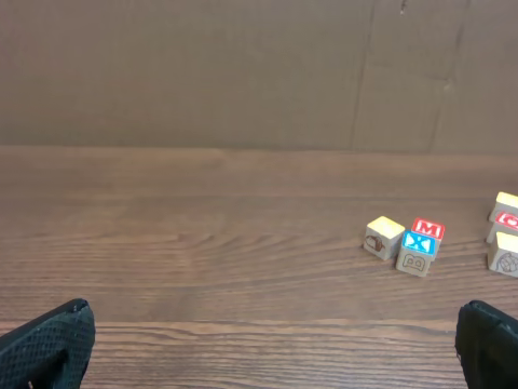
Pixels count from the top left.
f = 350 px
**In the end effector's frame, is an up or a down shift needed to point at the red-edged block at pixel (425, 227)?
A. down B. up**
A.

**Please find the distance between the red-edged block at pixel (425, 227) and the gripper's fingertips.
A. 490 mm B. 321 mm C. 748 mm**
B.

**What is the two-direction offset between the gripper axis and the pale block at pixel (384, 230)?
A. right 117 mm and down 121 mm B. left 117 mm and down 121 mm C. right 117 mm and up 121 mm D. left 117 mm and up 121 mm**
A.

